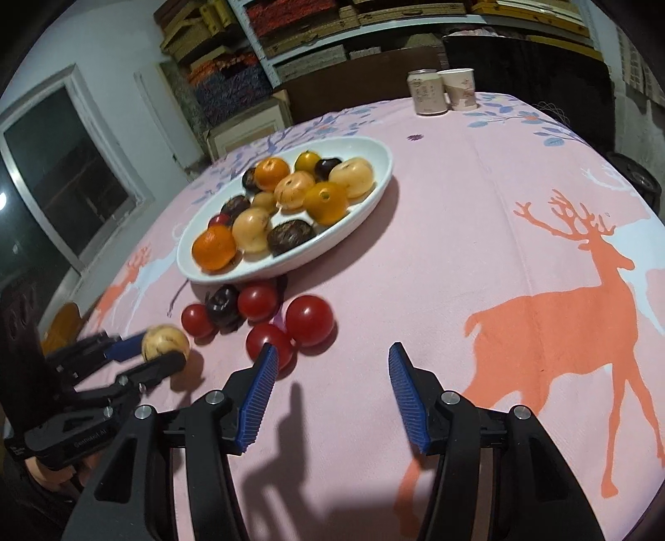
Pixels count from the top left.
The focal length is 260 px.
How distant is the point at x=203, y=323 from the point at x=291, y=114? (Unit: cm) 141.8 cm or so.
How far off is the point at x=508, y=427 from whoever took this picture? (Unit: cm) Around 6.0 cm.
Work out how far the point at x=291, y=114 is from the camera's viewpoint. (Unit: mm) About 1198 mm.
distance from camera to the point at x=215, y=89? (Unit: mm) Its depth is about 1192 mm.
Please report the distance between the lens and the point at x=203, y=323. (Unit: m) It's roughly 0.183 m from the lens.
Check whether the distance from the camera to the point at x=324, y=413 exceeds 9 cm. yes
